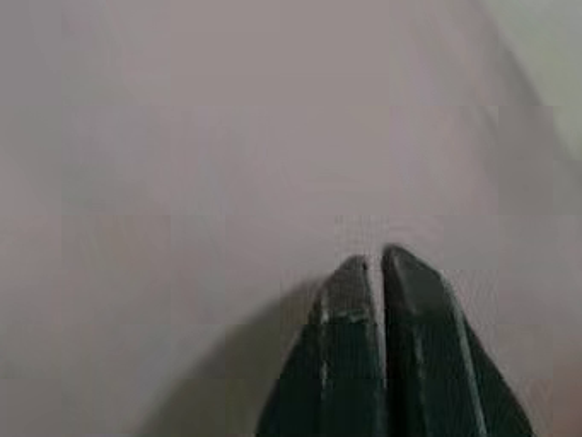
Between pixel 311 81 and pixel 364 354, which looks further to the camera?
pixel 311 81

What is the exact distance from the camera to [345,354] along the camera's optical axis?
0.252 ft

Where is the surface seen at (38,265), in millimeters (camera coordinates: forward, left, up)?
(94, 34, -6)

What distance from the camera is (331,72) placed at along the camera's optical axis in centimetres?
13.0

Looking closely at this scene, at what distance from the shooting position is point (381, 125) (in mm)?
130

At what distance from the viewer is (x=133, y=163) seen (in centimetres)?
10.4

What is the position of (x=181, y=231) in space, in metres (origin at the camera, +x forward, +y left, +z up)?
(0.104, 0.016, -0.002)

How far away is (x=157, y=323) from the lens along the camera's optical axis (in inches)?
3.98

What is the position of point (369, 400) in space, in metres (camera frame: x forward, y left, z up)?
(0.072, -0.008, -0.019)

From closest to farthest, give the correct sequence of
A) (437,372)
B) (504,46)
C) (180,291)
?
(437,372) < (180,291) < (504,46)

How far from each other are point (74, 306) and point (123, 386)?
0.01m

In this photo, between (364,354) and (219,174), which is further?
(219,174)

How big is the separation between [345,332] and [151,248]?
0.117ft

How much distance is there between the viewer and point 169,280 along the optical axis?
0.10 metres

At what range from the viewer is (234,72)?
0.12 m

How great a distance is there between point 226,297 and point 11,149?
0.04m

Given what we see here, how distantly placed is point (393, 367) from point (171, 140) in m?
0.05

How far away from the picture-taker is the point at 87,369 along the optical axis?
0.10 m

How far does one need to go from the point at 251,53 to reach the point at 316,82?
13 millimetres

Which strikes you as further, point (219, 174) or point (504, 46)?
point (504, 46)

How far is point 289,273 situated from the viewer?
11.2cm

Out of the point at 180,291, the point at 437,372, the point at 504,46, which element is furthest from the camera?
the point at 504,46
